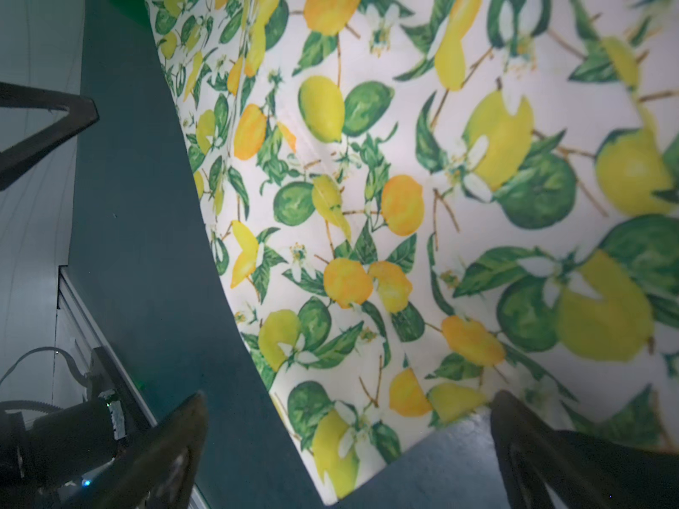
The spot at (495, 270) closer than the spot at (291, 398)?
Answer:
Yes.
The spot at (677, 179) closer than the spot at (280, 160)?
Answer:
Yes.
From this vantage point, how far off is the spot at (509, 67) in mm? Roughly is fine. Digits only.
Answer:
85
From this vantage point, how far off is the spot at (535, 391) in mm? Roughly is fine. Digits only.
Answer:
94
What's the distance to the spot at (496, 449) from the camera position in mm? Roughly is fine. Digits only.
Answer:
92
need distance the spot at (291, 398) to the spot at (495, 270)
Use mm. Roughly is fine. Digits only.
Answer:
115
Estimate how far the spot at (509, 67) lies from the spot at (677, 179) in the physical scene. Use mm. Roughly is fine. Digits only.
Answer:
51
